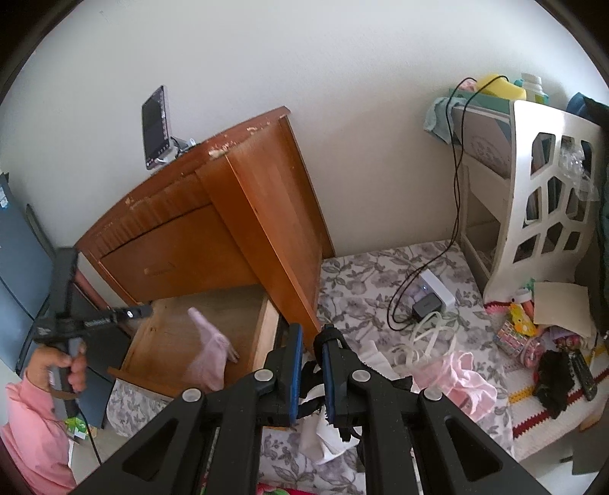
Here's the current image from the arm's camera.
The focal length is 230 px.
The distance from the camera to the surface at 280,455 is 36.6 cm.
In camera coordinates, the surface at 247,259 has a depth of 31.4 cm.
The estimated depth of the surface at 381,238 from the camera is 71.0 cm.
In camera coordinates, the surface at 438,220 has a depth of 63.2 cm.
